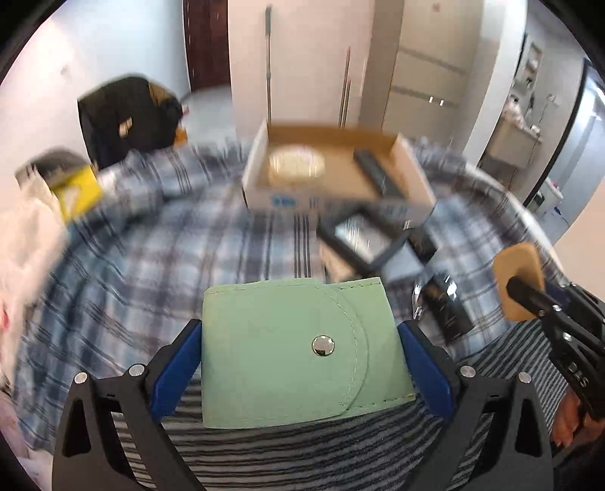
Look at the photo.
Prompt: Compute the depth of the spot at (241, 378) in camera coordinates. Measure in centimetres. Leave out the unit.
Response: 8.8

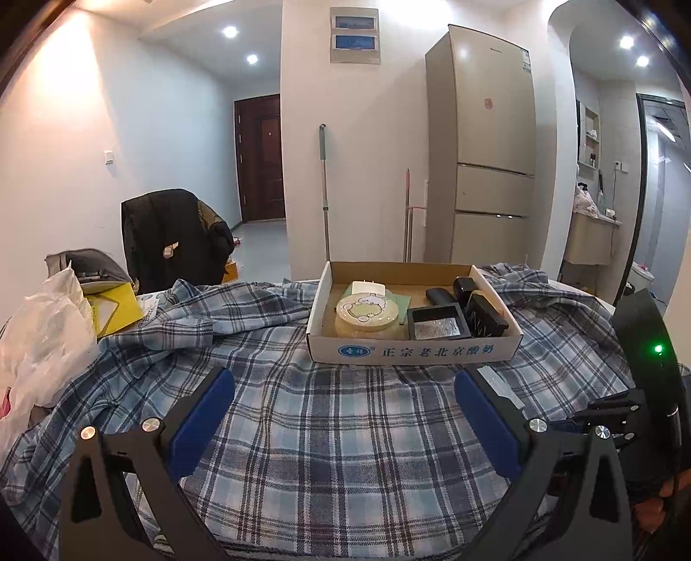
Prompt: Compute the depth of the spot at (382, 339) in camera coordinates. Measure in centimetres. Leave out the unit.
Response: 25.7

